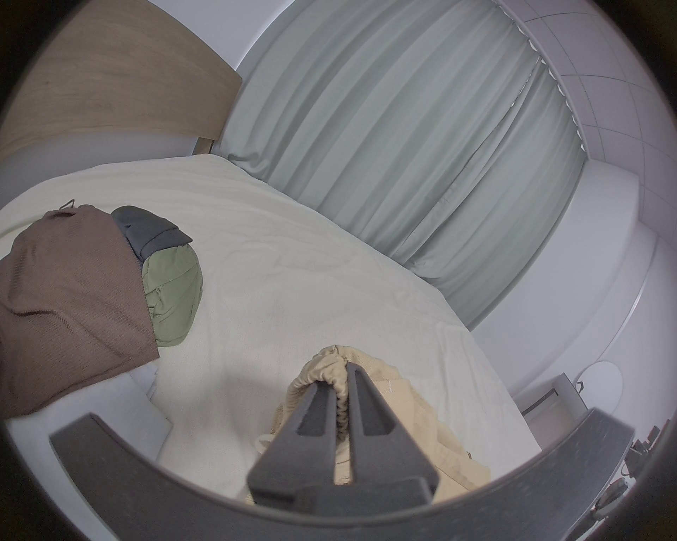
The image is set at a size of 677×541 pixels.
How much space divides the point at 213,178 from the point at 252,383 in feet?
2.39

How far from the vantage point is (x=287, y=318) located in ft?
1.02

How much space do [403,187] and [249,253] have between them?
103.9 centimetres

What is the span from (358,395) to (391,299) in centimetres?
62.4

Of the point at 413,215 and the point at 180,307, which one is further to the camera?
the point at 413,215

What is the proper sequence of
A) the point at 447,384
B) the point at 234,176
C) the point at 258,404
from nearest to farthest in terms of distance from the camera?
the point at 258,404, the point at 447,384, the point at 234,176

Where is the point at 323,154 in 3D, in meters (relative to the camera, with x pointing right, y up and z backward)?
(-0.083, 0.664, -0.925)

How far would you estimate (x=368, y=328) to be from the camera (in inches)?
16.80

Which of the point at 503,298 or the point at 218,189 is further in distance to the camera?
the point at 503,298

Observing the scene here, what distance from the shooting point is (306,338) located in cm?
29.8

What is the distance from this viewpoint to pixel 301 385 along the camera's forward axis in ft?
0.26

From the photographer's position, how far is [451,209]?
1087mm

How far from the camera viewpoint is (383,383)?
9.5 cm

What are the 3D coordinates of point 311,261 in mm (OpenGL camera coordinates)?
(-79, 29, -530)

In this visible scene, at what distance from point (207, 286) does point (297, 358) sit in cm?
18.2

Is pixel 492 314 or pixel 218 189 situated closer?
pixel 218 189

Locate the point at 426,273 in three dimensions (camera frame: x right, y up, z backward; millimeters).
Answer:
(693, -17, -1352)

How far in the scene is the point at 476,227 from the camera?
3.859ft

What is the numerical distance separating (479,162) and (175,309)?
1.55 meters

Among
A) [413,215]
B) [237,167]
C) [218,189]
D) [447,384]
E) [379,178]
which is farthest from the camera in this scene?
[413,215]

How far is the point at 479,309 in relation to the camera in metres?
1.58

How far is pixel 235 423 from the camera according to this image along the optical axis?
0.464 feet

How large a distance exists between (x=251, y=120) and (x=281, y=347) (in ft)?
3.69
